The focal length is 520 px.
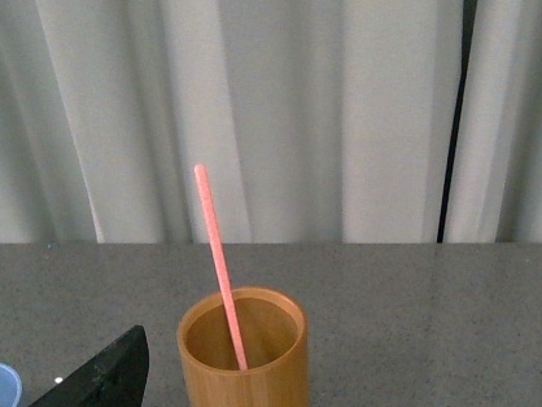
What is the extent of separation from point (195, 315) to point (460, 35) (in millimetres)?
396

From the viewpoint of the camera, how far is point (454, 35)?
0.516 metres

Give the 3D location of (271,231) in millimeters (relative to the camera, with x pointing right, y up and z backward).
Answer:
(2, -35, -645)

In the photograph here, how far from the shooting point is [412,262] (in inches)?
23.28

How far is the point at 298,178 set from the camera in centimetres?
62.5

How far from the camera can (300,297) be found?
0.544 m

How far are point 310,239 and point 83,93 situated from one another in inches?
12.48

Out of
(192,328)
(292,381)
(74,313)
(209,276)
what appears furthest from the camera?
(209,276)

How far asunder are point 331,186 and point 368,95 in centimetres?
13.4

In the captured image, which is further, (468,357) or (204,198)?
(468,357)

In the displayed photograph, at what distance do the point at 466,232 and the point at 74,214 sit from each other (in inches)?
20.21

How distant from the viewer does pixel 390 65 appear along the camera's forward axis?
528 mm

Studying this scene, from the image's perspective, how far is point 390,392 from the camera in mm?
423

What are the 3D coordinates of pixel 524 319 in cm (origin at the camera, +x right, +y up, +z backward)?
(25.3, -11.6, -49.2)

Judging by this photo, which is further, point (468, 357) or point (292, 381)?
point (468, 357)

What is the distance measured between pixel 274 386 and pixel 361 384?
0.163 metres

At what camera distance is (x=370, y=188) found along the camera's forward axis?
1.982 feet

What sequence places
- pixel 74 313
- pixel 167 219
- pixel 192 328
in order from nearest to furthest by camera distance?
pixel 192 328 < pixel 74 313 < pixel 167 219

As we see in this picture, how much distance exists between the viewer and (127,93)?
0.583 meters

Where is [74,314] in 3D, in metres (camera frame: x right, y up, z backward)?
(-0.203, -0.115, -0.544)

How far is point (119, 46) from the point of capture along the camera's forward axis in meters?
0.561

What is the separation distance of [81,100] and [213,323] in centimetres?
33.5

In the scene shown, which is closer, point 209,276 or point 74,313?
point 74,313
